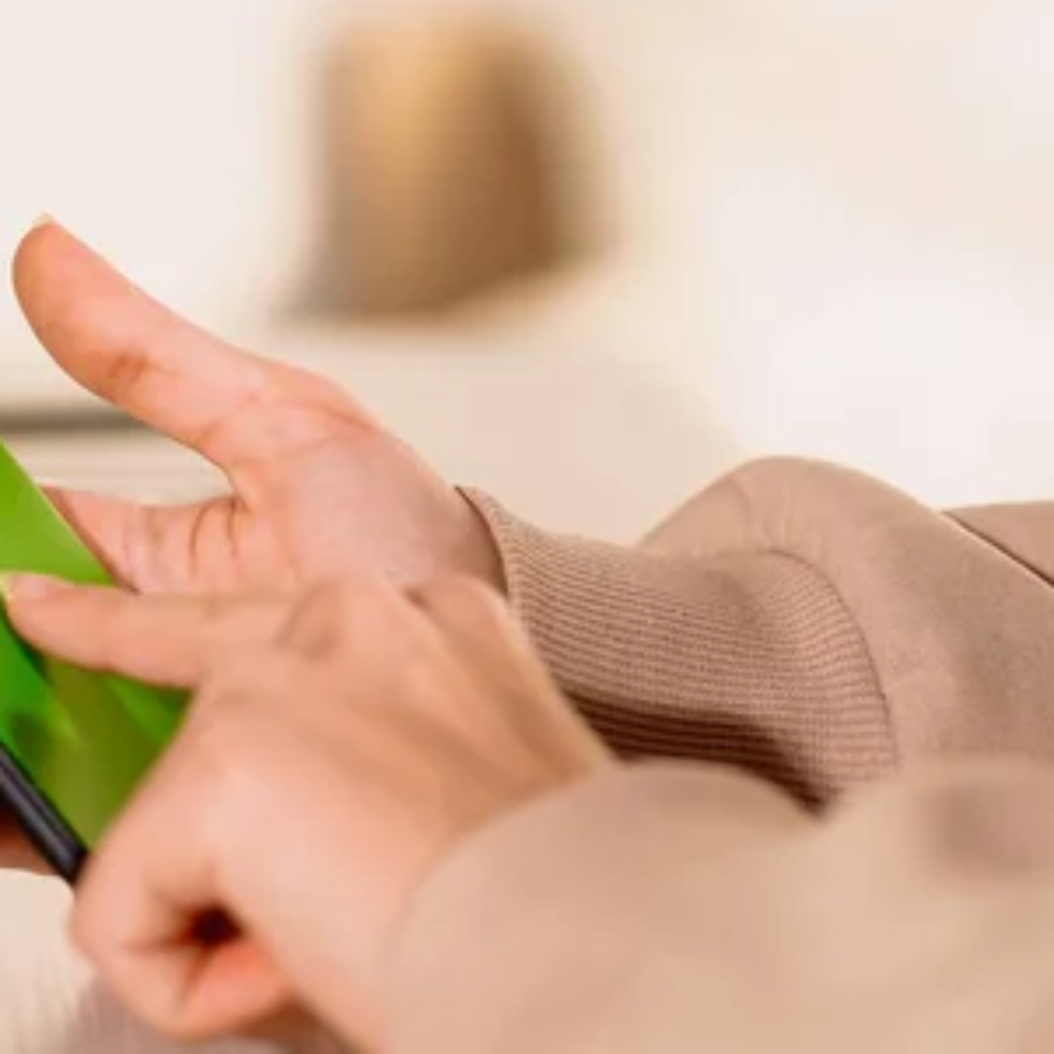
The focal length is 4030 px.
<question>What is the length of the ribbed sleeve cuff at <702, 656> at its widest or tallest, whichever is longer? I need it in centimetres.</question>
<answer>9.2 cm</answer>
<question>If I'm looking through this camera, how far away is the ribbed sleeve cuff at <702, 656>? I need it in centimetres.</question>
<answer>74.5 cm</answer>
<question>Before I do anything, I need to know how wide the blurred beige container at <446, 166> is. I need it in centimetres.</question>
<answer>11.0 cm</answer>
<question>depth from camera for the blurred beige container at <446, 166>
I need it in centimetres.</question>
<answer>162.0 cm</answer>
